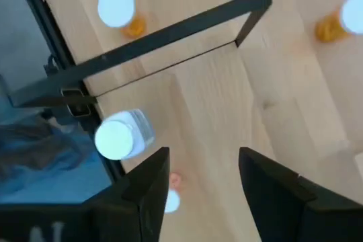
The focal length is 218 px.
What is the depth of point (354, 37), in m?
0.301
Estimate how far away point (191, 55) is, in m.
0.320
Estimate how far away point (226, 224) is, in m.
0.298
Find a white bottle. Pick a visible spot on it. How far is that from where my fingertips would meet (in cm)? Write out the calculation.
Where the fingertips would meet: at (206, 158), depth: about 10.9 cm
White bottle: at (121, 134), depth: about 20.7 cm
Ahead = object depth - fingertip depth = 20.7 - 10.9 = 9.8 cm
Right of the fingertips: about -7.1 cm
Down from the fingertips: about -0.5 cm
Straight-line distance = sqrt(ahead^2 + right^2 + down^2) = sqrt(9.8^2 + (-7.1)^2 + (-0.5)^2) = 12.1 cm
